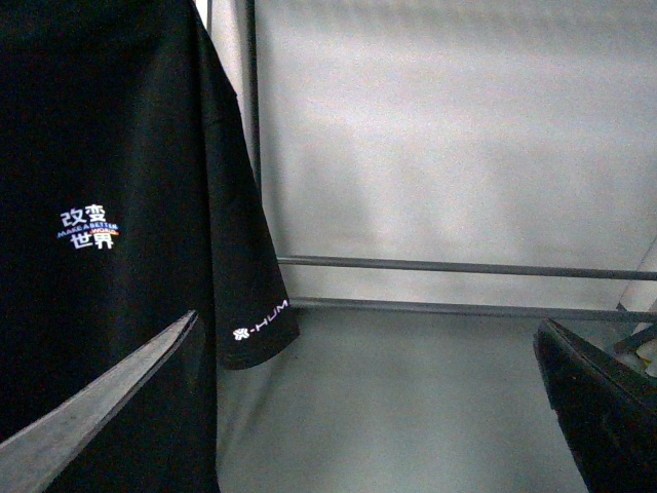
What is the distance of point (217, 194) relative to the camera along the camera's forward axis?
35.1 centimetres

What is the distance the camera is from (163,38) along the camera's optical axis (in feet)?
1.001

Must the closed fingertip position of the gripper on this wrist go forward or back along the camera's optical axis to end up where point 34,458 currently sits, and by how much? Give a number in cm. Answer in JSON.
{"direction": "back", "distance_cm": 4.5}

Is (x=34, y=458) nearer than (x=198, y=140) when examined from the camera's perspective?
Yes

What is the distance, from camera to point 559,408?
0.089 m

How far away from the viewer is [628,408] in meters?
0.071

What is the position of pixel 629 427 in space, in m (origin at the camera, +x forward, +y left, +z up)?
(0.071, -0.053, -0.031)

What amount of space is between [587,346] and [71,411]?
0.099 metres

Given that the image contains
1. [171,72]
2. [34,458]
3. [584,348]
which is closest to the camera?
[34,458]

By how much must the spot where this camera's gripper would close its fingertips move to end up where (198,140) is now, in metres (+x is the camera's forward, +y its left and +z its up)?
(0.234, 0.117, 0.111)

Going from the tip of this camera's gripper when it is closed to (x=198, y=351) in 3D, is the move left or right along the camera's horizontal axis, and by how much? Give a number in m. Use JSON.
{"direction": "left", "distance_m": 0.040}

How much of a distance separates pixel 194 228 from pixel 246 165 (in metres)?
0.072

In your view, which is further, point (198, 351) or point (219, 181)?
point (219, 181)

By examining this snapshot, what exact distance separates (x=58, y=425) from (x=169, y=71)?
0.308 meters

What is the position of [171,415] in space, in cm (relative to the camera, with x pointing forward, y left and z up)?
(8.4, 3.2, -3.4)

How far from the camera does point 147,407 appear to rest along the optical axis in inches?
2.90

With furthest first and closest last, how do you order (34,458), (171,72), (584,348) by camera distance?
(171,72) → (584,348) → (34,458)

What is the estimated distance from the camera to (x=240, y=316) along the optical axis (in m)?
0.386

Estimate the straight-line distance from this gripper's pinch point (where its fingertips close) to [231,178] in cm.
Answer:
27.7

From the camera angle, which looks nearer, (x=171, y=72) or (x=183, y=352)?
(x=183, y=352)

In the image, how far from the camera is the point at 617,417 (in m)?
0.074

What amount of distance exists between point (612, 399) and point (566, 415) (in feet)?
0.051

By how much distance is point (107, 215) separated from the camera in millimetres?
346

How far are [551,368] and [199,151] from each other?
0.312 m

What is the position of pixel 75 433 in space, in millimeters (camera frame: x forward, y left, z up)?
(61, 38, -27)

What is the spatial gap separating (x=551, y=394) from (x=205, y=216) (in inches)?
12.54

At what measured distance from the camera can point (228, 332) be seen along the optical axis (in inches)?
15.28
